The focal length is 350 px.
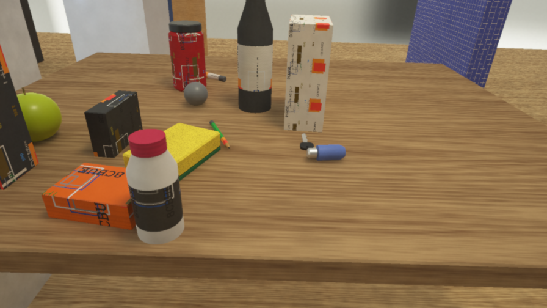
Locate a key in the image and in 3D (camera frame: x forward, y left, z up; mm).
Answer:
[305, 143], at (514, -47, 16)

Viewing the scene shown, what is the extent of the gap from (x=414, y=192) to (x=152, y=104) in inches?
18.62

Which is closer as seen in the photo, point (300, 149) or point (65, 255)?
point (65, 255)

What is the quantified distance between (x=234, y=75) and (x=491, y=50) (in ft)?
3.004

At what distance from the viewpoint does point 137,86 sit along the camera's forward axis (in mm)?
737

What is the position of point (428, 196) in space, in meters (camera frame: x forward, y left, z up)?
(0.409, -0.181, -0.049)

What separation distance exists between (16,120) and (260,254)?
0.325 meters

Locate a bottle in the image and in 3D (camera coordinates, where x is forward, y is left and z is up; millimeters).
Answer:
(154, 187), at (298, 101, -29)

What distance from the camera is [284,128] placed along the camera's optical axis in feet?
1.838

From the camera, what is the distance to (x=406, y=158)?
0.490 meters

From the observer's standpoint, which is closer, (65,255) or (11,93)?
(65,255)

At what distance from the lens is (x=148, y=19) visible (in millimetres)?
1499

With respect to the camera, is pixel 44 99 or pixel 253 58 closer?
pixel 44 99

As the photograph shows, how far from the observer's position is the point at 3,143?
39.0cm

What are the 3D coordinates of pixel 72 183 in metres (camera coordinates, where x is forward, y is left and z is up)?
(0.359, 0.204, -0.030)

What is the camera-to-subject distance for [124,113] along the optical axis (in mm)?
482

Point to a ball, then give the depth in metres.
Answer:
(195,93), 0.619 metres

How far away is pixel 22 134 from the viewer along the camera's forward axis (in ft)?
1.369

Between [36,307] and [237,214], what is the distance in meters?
0.998

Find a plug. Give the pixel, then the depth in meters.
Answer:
[326, 152], 0.465 meters

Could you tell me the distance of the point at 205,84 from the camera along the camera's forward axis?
0.726 m
